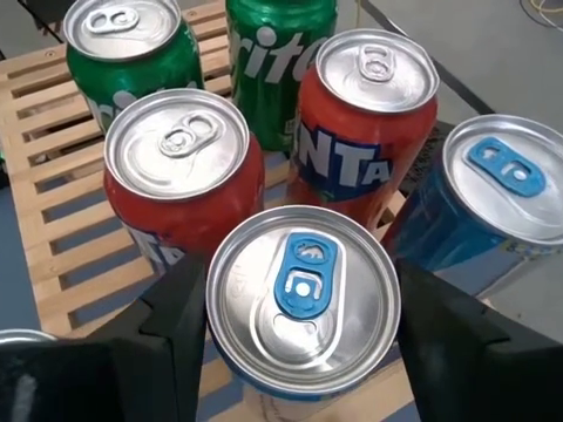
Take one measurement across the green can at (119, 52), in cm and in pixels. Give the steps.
True span ≈ 5.8 cm
Edges: (73, 74), (186, 22)
Apparent span = √((186 - 73)² + (74 - 22)²) = 124 px
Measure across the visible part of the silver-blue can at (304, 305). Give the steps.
True span ≈ 4.9 cm
Edges: (255, 215), (350, 389)
Apparent span = √((350 - 255)² + (389 - 215)²) = 198 px
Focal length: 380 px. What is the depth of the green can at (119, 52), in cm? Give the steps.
Depth = focal length × true span / apparent span = 380 × 5.8 / 124 = 17.8 cm
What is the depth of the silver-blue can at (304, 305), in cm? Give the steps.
Depth = focal length × true span / apparent span = 380 × 4.9 / 198 = 9.4 cm
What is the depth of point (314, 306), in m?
0.092
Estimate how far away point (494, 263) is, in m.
0.126
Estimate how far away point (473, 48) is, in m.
1.810
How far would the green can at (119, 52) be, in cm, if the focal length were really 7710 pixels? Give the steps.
Depth = focal length × true span / apparent span = 7710 × 5.8 / 124 = 360.6 cm
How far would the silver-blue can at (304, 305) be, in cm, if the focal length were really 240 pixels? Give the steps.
Depth = focal length × true span / apparent span = 240 × 4.9 / 198 = 5.9 cm
